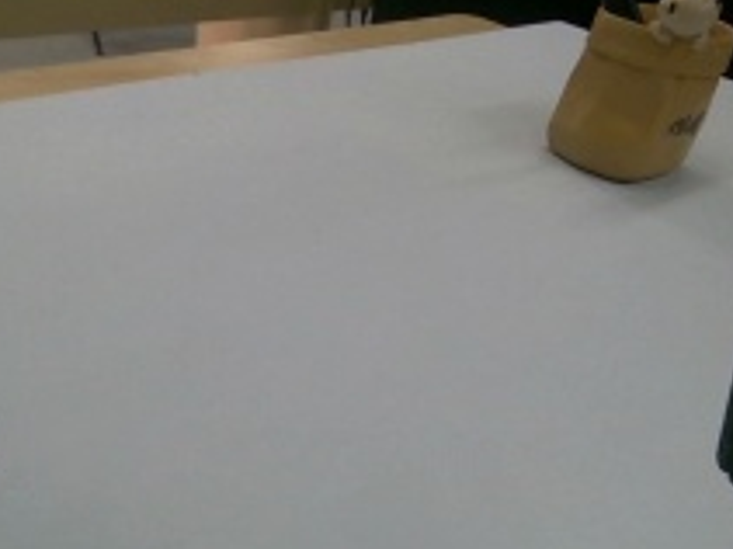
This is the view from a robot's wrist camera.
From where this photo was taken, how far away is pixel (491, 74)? About 560mm.
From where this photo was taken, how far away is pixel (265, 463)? About 212mm.
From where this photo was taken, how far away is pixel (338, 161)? About 394mm.
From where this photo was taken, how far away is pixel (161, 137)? About 385mm.
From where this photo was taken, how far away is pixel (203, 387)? About 233mm.
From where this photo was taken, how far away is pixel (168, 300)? About 268mm.
